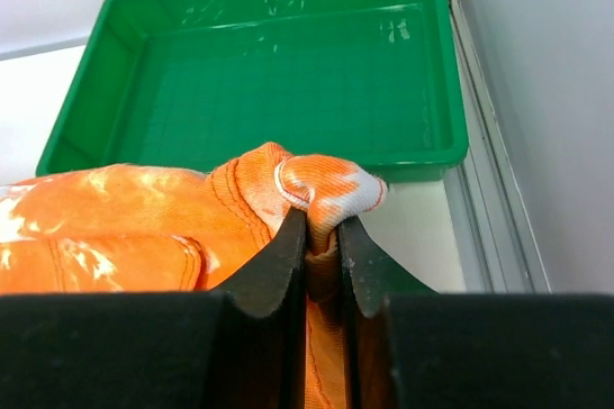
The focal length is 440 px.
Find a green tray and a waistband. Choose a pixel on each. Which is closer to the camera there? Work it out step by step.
Green tray: at (254, 55), depth ≈ 49.5 cm
Waistband: at (322, 184), depth ≈ 12.1 cm
Depths: 12.1 < 49.5
Answer: waistband
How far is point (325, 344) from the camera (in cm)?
12.2
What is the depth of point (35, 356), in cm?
3.1
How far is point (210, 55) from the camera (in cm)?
50.7
